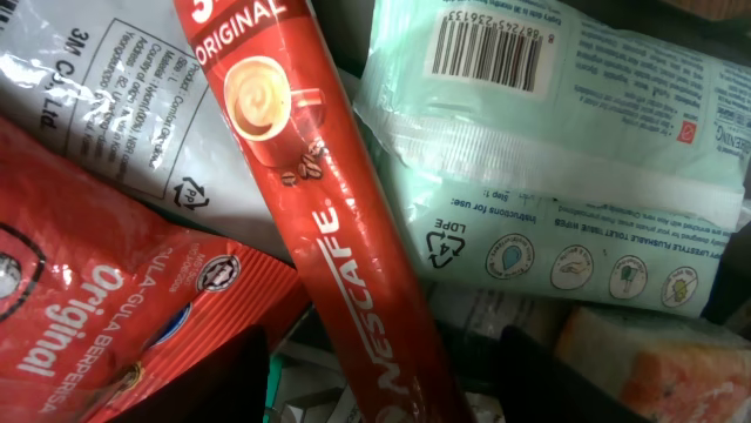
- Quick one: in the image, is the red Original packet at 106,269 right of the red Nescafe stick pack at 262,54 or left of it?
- left
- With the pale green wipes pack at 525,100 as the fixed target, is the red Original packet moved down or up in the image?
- up
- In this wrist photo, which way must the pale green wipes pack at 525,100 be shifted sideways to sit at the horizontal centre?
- left
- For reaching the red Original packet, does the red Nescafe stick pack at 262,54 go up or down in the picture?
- down
